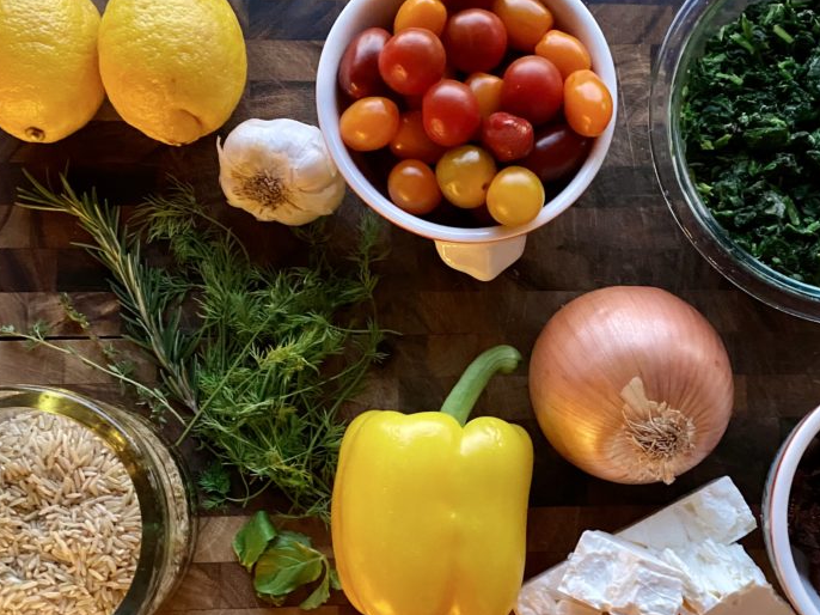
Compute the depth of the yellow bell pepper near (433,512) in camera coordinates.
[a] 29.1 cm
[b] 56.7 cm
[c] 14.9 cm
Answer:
[b]
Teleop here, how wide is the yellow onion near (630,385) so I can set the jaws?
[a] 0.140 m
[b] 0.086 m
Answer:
[b]
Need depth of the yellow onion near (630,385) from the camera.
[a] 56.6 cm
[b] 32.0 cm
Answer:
[a]
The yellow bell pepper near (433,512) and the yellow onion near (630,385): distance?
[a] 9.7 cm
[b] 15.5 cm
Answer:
[a]
